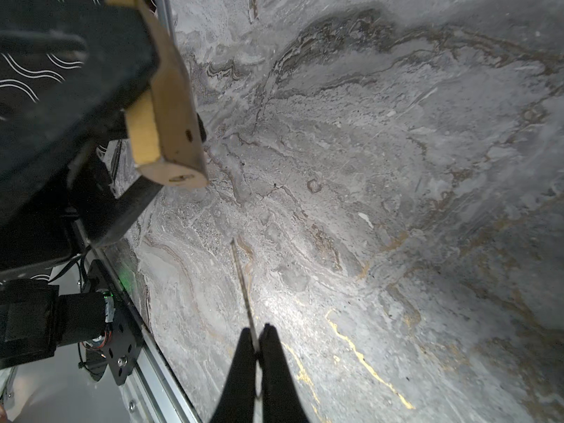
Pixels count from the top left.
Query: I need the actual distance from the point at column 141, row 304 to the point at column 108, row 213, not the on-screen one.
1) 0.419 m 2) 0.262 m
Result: 2
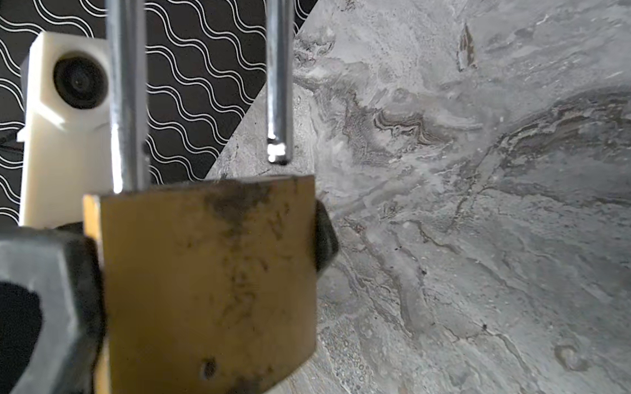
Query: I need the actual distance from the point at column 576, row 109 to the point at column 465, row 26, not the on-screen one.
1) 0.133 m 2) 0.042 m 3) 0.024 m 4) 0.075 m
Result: 1
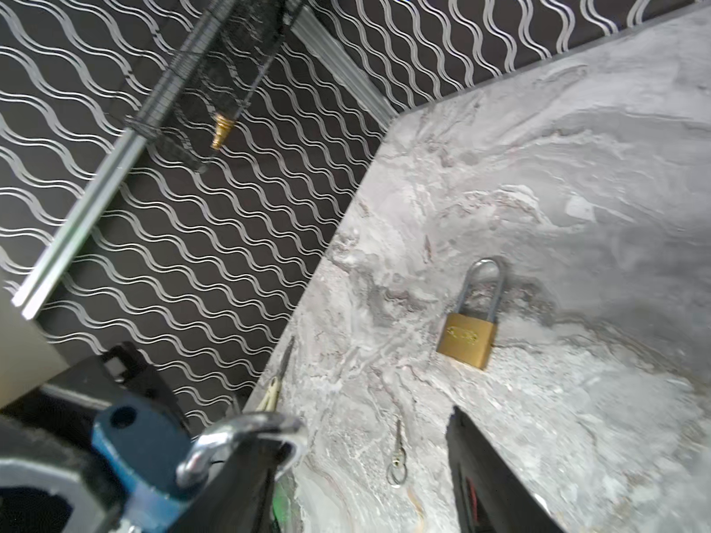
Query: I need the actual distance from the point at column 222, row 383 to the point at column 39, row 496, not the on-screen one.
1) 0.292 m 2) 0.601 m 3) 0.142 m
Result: 2
